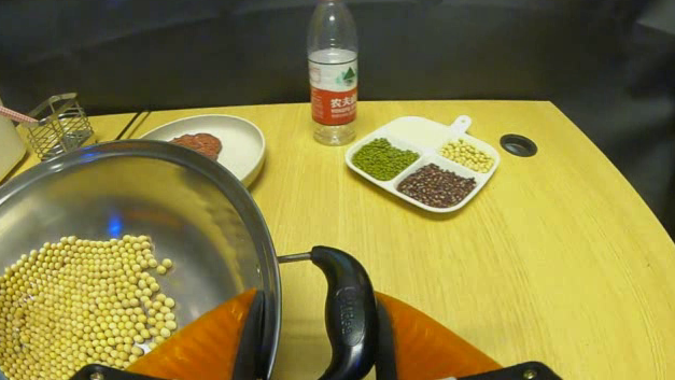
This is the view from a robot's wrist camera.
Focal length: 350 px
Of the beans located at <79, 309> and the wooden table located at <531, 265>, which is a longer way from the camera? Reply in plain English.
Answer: Looking at the beans located at <79, 309> and the wooden table located at <531, 265>, the one further back is the wooden table.
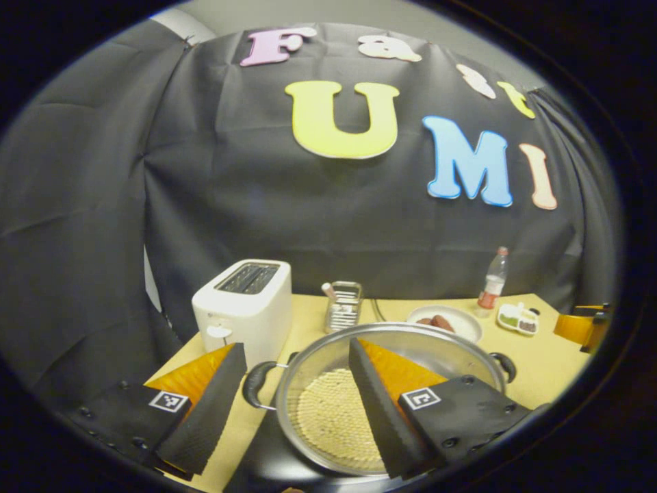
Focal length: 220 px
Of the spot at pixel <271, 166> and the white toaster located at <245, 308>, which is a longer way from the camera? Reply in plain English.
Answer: Looking at the spot at pixel <271, 166> and the white toaster located at <245, 308>, the one further back is the spot at pixel <271, 166>.
